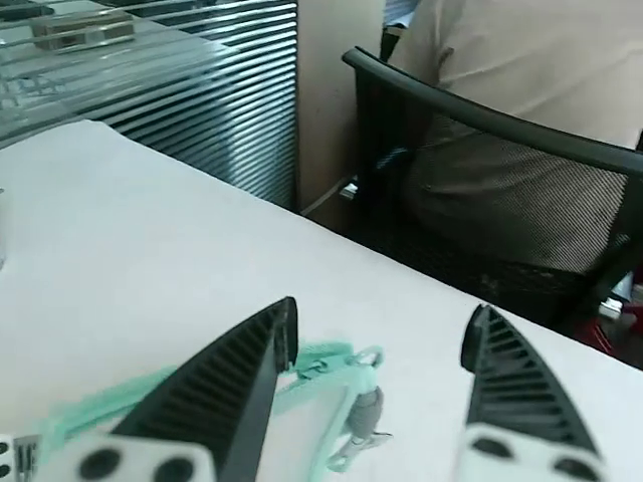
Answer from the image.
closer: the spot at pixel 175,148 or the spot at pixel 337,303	The spot at pixel 337,303.
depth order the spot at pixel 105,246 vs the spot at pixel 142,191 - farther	The spot at pixel 142,191.
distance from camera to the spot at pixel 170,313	46cm.
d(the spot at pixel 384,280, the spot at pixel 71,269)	34cm.
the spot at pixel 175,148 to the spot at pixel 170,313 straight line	63cm.
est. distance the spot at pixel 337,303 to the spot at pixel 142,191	31cm.
